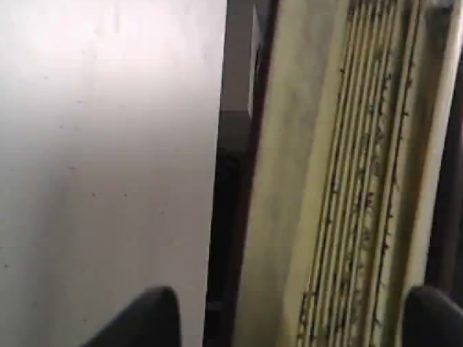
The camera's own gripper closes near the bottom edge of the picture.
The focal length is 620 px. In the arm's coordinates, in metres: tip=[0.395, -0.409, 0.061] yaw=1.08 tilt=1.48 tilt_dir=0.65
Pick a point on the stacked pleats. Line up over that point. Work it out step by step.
Stacked pleats: at (347, 212)
Going straight down, the gripper lands: left of the image
Offset right in the image ≈ 0.043 m
Offset up in the image ≈ -0.011 m
Image right, in the arm's axes = (cos(yaw), sin(yaw)) = (cos(1.08), sin(1.08)) = (0.471, 0.882)
Image up, in the arm's axes = (-sin(yaw), cos(yaw)) = (-0.882, 0.471)
Move = offset right × image right + offset up × image up = 0.043 × (0.471, 0.882) + (-0.011) × (-0.882, 0.471) = (0.030, 0.033) m
Target = tip + move = (0.395, -0.409) + (0.030, 0.033) = (0.425, -0.376) m
Distance to move = √(0.030² + 0.033²) = 0.045 m
Lined up before the move (within 0.02 m)? 0.045 ≥ 0.02, so no
